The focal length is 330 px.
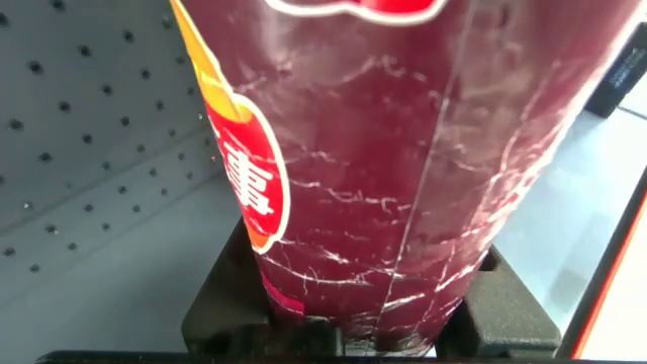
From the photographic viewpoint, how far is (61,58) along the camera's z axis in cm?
17.5

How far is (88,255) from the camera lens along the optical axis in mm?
249

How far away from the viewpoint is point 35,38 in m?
0.164

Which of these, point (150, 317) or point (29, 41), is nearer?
point (29, 41)

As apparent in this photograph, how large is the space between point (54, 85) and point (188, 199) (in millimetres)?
132

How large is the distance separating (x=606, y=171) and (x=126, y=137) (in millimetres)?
446

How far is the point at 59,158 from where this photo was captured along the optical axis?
0.201 m

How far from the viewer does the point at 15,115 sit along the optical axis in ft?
0.572

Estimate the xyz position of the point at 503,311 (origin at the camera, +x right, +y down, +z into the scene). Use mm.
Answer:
(39, 27, 70)

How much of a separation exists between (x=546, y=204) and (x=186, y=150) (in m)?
0.324

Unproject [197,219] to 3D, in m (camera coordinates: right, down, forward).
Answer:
(-0.104, 0.029, 0.277)

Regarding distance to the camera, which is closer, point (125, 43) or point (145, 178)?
point (125, 43)

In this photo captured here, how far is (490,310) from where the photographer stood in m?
0.070

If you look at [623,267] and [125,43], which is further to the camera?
[623,267]

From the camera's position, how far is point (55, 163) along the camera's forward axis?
0.660 feet

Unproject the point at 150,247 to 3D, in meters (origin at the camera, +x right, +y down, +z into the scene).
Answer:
(-0.135, 0.049, 0.259)

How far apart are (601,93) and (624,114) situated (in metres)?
0.069

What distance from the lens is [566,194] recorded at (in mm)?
316

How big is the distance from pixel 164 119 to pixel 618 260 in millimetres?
375

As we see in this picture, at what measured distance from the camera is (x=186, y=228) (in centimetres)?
27.2

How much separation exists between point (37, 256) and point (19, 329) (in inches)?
1.85
